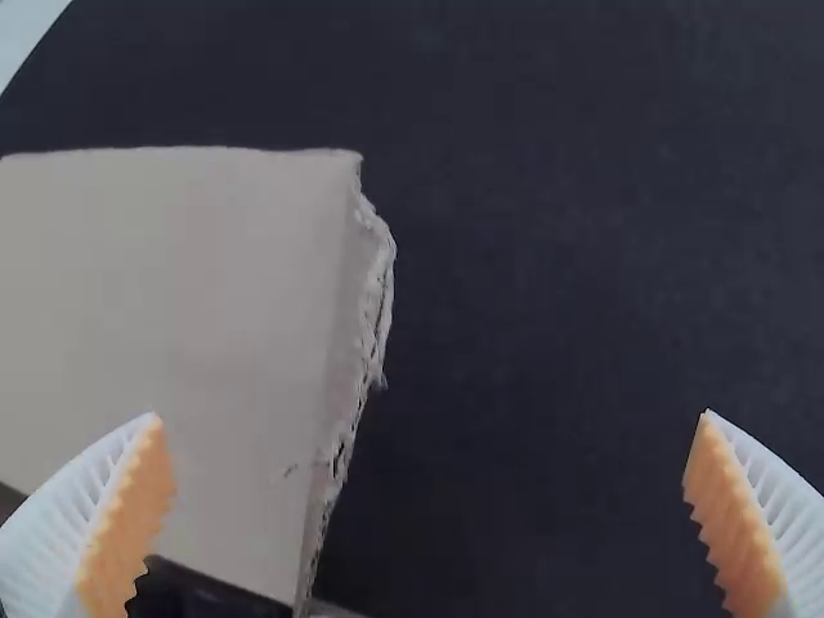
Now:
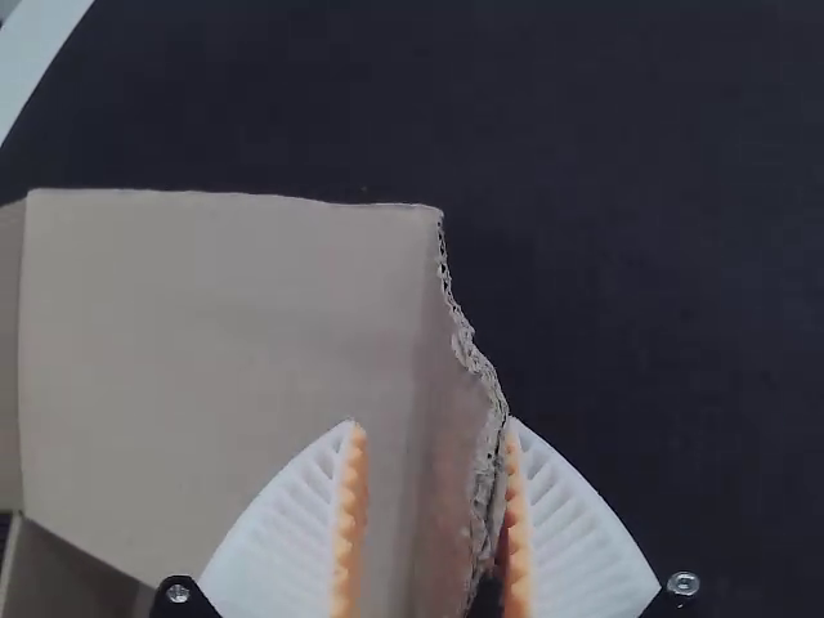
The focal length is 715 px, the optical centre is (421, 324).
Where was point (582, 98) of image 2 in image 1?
[507, 103]
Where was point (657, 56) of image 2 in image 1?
[580, 64]
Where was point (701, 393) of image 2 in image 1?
[615, 365]
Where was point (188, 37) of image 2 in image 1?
[143, 51]
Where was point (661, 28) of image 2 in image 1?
[586, 40]
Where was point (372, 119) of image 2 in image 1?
[310, 124]
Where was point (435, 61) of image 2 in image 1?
[371, 71]
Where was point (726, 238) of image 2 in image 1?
[641, 225]
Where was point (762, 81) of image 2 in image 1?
[682, 85]
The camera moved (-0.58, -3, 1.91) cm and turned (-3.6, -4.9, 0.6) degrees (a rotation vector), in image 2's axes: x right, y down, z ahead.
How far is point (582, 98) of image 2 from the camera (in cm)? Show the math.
Match in image 1: (507, 103)
Lens distortion: too large to triangulate
Depth ~ 35.2 cm
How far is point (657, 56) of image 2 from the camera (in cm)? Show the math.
Match in image 1: (580, 64)
Lens distortion: too large to triangulate
Depth ~ 35.1 cm
